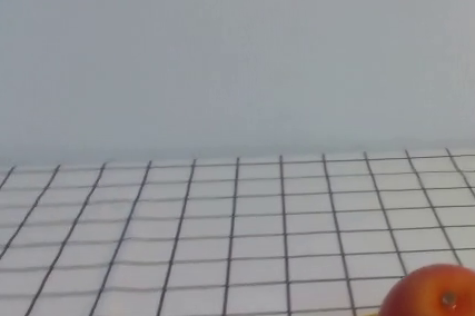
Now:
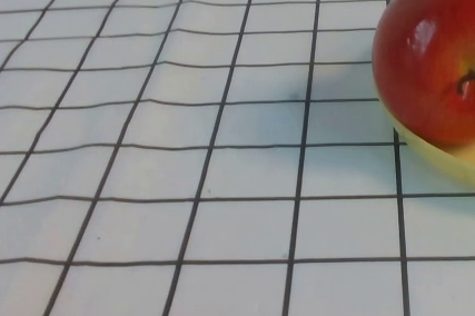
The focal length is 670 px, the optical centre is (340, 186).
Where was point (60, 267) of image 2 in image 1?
out of view
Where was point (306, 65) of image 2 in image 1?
out of view
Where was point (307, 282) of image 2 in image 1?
out of view
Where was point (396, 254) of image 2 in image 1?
out of view
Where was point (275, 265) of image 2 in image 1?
out of view
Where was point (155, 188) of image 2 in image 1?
out of view
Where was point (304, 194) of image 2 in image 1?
out of view
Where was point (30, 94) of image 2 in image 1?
out of view
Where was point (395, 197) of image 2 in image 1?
out of view
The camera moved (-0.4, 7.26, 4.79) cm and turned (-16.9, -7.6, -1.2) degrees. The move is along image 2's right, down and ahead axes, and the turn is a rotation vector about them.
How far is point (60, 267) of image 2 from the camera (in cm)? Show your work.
Same point in image 1: out of view, so can't triangulate
Estimated depth: about 29.7 cm
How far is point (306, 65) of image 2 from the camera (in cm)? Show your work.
Same point in image 1: out of view, so can't triangulate
Estimated depth: about 40.7 cm
